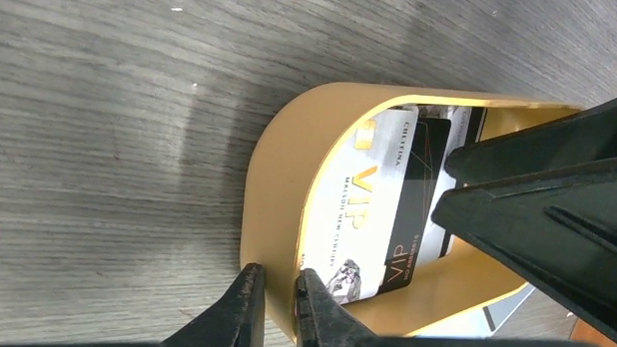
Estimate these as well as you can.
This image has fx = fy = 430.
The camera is 133 mm above the work surface.
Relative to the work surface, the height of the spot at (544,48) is 0 mm.
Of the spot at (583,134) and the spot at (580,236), the spot at (583,134) is lower.
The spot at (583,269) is 90 mm above the work surface.
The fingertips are 27 mm off the work surface.
